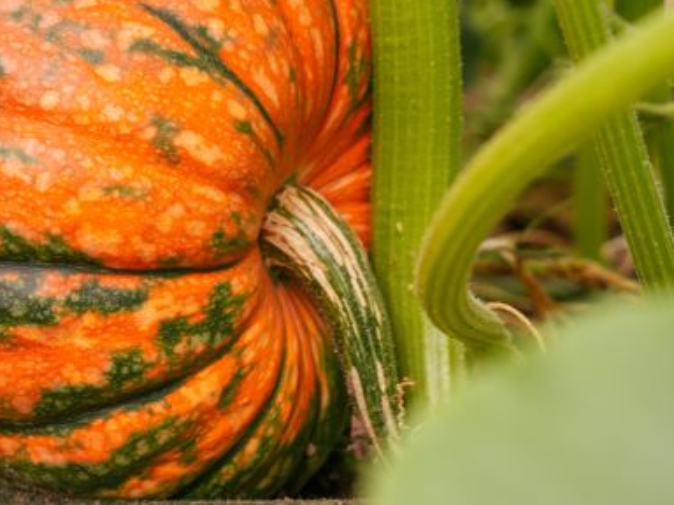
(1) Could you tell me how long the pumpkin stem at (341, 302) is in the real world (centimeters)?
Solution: 10.0 cm
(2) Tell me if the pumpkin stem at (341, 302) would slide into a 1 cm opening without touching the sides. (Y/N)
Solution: N
